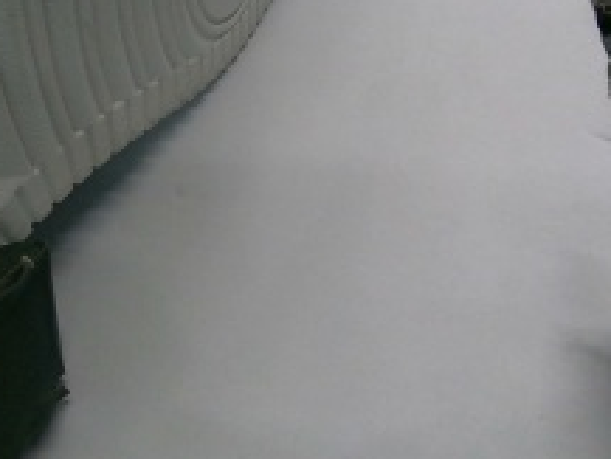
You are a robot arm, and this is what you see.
From where the picture was taken, the surface at (342, 181) is about thirteen centimetres away.
The depth at the white mat located at (389, 175) is thirteen centimetres.
The surface at (246, 173) sits thirteen centimetres from the camera.
For the surface at (384, 46) versus the surface at (40, 390), the deeper object is the surface at (384, 46).
The range from the camera to the surface at (513, 57) is fifteen centimetres.
